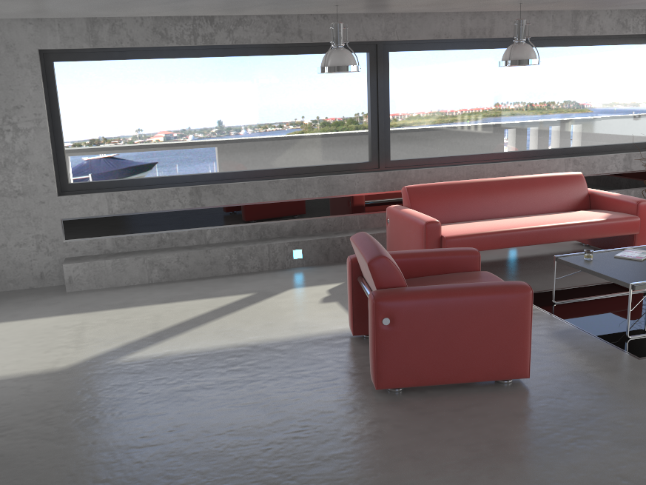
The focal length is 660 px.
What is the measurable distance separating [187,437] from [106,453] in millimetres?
451

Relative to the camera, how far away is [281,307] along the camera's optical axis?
6.04m

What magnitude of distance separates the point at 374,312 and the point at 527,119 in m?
5.27

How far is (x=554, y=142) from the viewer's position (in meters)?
8.58

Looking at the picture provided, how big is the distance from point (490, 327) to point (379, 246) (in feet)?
2.94

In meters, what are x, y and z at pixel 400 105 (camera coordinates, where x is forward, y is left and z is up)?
(7.90, -0.93, 1.64)

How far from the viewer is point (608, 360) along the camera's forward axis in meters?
4.63

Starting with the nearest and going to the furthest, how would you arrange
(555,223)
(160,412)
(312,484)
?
(312,484) → (160,412) → (555,223)

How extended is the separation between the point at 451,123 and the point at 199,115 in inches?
121

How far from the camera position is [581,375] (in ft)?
14.5

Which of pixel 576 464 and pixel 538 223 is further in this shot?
pixel 538 223

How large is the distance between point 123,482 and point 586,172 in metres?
7.24

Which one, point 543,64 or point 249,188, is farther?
point 543,64

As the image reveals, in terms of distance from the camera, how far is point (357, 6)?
5860 millimetres

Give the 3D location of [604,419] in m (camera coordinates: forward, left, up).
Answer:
(3.83, -1.63, -1.02)

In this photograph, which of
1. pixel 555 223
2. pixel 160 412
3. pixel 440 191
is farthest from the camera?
pixel 440 191

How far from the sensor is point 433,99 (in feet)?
26.2

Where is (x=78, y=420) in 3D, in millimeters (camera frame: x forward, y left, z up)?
(4010, 1512, -1104)

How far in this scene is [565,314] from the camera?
5.60 metres

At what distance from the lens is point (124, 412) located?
411cm

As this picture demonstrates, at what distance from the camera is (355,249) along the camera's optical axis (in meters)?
4.79

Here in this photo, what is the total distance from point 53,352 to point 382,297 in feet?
9.12

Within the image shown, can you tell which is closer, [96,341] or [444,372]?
[444,372]
